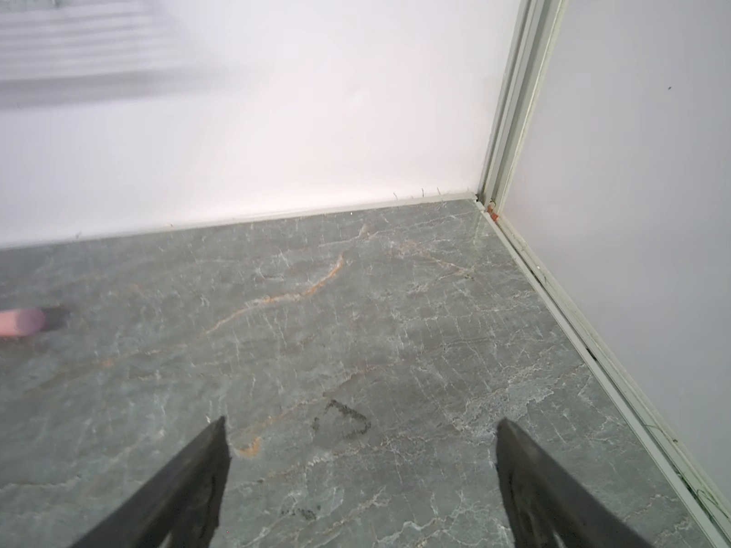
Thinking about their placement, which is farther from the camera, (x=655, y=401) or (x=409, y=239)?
(x=409, y=239)

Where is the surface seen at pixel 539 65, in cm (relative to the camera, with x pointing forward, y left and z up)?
(37.5, -21.4, 24.2)

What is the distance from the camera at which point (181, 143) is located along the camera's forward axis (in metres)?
0.415

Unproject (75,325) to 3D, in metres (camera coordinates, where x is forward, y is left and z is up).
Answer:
(0.339, 0.322, -0.054)

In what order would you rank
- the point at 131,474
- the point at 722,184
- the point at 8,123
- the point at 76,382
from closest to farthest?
the point at 722,184 < the point at 131,474 < the point at 76,382 < the point at 8,123

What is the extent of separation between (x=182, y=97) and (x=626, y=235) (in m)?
0.513

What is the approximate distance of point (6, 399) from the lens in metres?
0.285

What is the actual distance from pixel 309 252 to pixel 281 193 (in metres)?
0.127

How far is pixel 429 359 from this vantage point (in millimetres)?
301

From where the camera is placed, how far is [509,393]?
27.8 centimetres

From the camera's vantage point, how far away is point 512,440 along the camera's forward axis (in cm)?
8.3

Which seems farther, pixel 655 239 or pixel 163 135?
pixel 163 135

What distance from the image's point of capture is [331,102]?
0.409 metres

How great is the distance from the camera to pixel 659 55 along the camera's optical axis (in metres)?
0.248

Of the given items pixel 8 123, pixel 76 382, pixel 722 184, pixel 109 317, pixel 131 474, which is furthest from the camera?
pixel 8 123

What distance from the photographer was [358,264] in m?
0.393

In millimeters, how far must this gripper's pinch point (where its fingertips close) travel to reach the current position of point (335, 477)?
172

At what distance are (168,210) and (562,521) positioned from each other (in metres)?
0.549

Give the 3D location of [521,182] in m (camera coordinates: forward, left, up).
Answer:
(0.416, -0.211, 0.116)

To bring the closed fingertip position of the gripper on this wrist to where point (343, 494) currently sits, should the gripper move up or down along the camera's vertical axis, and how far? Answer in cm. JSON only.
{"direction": "down", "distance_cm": 10.4}

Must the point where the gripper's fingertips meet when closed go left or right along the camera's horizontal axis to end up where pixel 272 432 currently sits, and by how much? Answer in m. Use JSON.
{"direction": "left", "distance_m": 0.075}

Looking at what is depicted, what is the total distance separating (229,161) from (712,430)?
55.5 cm

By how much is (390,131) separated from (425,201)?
11.2 centimetres

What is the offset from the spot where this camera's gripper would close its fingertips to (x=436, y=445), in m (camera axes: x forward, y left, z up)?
(0.155, -0.058, -0.080)

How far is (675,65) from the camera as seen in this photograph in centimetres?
23.7

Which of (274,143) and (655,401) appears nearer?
(655,401)

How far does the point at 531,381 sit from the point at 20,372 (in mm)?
492
